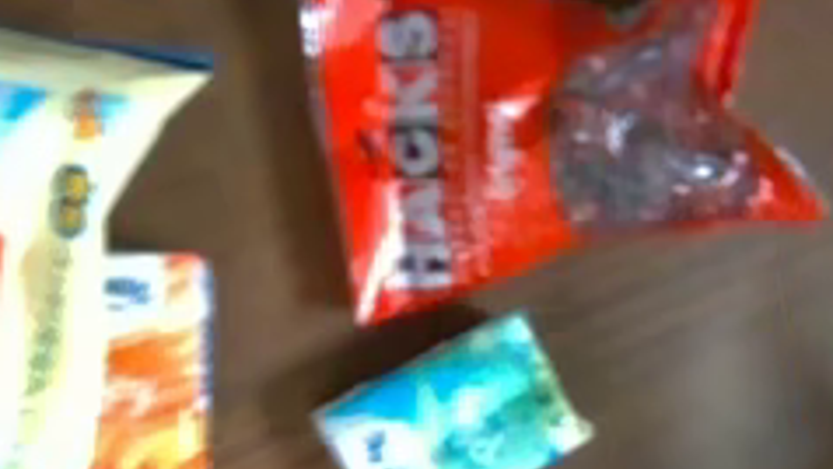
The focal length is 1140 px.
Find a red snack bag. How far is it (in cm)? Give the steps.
Position in the image: (530, 127)
Edge pixels: (326, 144), (736, 68)
Size in pixels = √((736 − 326)² + (144 − 68)²) = 417 px
Physical size ≈ 13.5 cm
Distance = focal length × physical size ÷ size in pixels = 1140 × 13.5 ÷ 417 = 36.9 cm
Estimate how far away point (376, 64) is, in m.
0.36
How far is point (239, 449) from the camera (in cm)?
38.0
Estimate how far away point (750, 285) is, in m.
0.41
